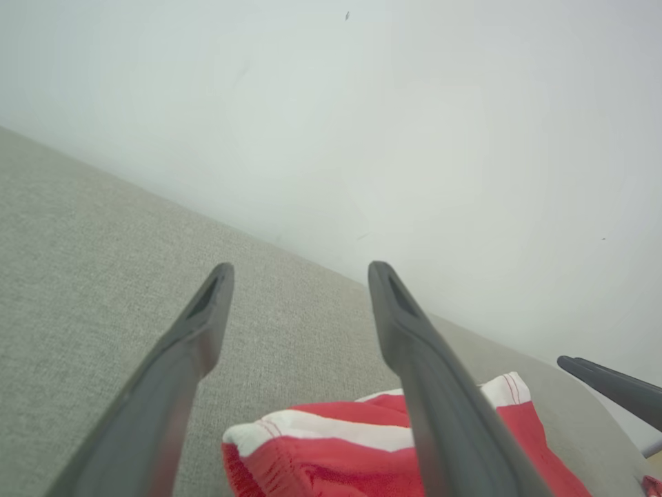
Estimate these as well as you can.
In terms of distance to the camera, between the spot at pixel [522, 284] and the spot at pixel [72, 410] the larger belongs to the spot at pixel [522, 284].
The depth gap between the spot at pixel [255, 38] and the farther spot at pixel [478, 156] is 4.3 inches.
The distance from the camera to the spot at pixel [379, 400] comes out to 9.4 inches.
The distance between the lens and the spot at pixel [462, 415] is 2.5 inches.
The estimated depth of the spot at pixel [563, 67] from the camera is 18.7 inches.
